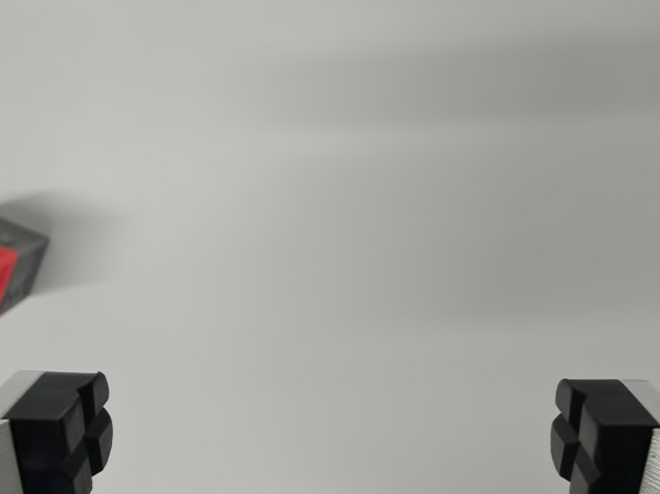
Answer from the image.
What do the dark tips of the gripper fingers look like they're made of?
Black rubber or plastic

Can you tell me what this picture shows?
It shows a mostly bare light grey surface between two black gripper fingertips, with part of a dark grey and red object at the left edge.

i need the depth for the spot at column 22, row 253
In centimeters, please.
40.0 centimeters

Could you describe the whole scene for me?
A plain, light grey surface fills most of the view, with soft shadows across it. Two black-tipped gripper fingers reach in from the lower corners, spread wide apart with nothing between them. At the left edge, a dark grey object with a bright red area is only partly in view.

